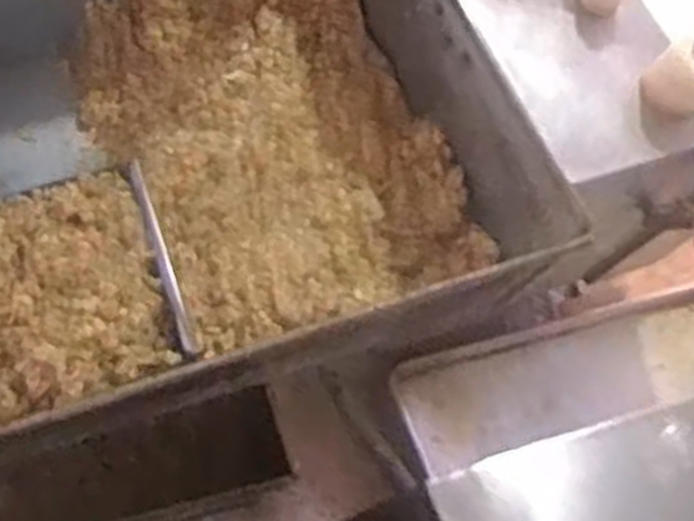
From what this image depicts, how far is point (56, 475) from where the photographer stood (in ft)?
3.200

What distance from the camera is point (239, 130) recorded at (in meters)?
0.960

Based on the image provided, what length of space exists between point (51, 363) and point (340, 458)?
3.147 ft

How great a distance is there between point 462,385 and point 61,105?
96.6 centimetres

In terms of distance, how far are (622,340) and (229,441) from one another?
1.069m

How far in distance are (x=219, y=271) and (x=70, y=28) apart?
31.0 centimetres

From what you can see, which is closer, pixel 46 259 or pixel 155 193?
pixel 46 259

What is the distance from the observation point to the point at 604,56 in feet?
3.985

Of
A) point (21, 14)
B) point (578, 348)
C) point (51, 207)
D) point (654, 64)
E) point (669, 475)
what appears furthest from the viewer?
point (578, 348)

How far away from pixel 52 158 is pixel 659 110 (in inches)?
26.38

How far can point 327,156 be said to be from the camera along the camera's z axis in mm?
973

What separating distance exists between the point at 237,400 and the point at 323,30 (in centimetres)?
39.1

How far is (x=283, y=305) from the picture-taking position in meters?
0.904

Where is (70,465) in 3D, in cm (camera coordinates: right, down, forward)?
(-28.4, 21.2, 99.0)

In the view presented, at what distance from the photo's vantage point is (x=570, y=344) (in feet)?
6.194

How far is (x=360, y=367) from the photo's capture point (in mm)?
1652

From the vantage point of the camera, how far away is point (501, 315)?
178.7cm

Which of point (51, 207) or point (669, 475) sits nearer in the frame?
point (669, 475)

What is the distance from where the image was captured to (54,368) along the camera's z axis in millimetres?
752

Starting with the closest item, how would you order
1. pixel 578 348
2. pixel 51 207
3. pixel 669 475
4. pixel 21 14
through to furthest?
pixel 669 475 → pixel 51 207 → pixel 21 14 → pixel 578 348

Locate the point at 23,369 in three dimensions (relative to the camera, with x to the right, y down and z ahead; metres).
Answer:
(-0.259, 0.090, 0.760)

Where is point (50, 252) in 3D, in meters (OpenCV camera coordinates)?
(-0.251, -0.004, 0.804)

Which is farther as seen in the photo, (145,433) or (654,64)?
(654,64)
